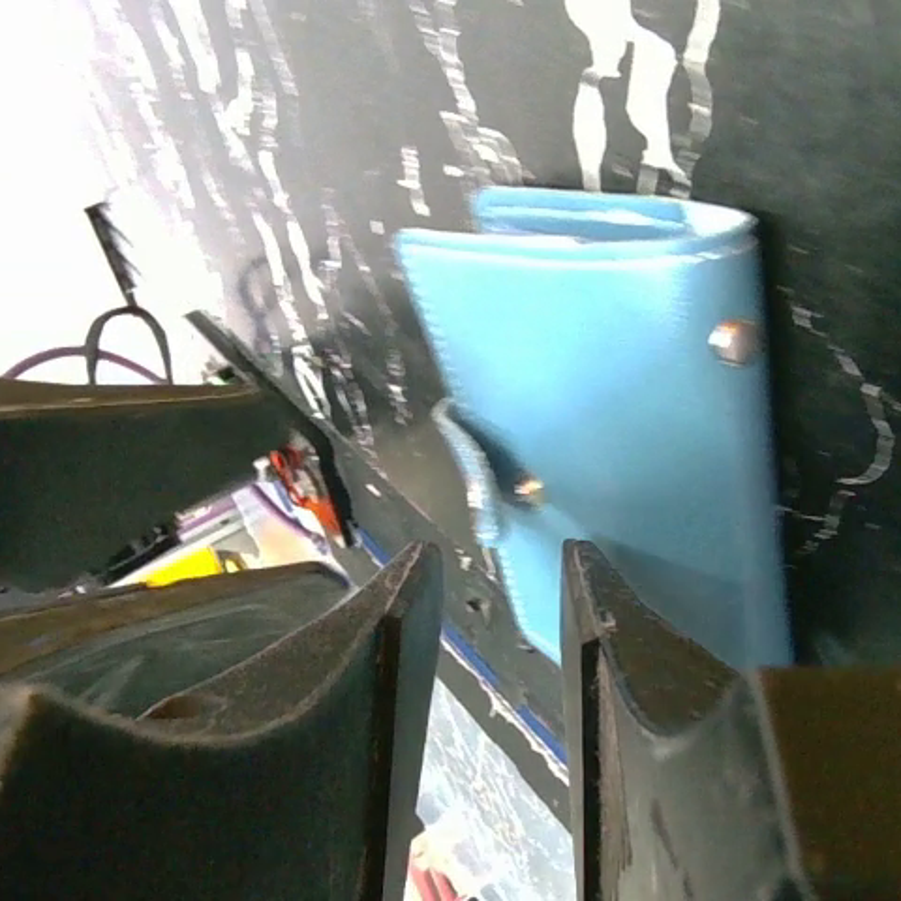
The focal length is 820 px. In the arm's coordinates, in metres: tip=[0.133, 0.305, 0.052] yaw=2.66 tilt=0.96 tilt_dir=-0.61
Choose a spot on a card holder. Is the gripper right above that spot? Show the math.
Card holder: pixel (588, 305)
Going straight down, the gripper lands at: (570, 514)
Offset right in the picture ≈ 0.002 m
Offset up in the picture ≈ 0.050 m
Picture right, in the arm's axes = (cos(yaw), sin(yaw)) = (cos(2.66), sin(2.66)) = (-0.886, 0.463)
Picture up, in the arm's axes = (-sin(yaw), cos(yaw)) = (-0.463, -0.886)
Move = offset right * picture right + offset up * picture up = 0.002 * (-0.886, 0.463) + 0.050 * (-0.463, -0.886) = (-0.025, -0.043) m
Target = tip + move = (0.133, 0.305) + (-0.025, -0.043) = (0.108, 0.262) m
Length of the move = sqrt((-0.025)^2 + (-0.043)^2) = 0.050 m
Lined up (within 0.02 m)? 0.050 >= 0.02, so no
